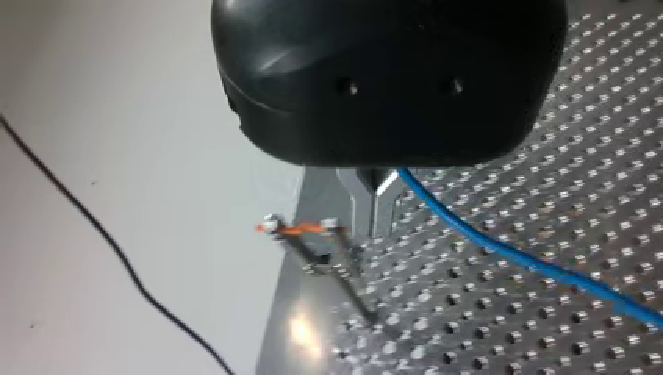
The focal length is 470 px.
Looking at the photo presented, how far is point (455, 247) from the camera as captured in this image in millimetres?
353

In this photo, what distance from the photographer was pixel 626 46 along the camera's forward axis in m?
0.399

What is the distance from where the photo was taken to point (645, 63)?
387 millimetres

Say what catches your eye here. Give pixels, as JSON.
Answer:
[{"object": "blue cable", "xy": [507, 253]}, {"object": "orange-marked clip", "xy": [313, 230]}]

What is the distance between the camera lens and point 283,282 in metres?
0.368

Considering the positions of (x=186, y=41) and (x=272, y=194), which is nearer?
(x=272, y=194)

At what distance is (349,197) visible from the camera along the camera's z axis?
389mm

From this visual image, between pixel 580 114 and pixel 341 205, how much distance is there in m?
0.203

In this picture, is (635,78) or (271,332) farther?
(635,78)

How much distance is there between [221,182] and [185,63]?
0.167 m

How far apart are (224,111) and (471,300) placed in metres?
0.297

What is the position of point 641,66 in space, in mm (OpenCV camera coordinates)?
(248, -111, 386)

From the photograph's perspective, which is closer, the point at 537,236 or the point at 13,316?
the point at 537,236

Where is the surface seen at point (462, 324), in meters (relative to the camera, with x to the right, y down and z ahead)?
(0.086, 0.084, 0.326)

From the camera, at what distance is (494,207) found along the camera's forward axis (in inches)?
14.13

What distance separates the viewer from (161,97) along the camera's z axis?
50.4cm

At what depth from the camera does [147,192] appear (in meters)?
0.450

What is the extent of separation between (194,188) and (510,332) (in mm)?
293
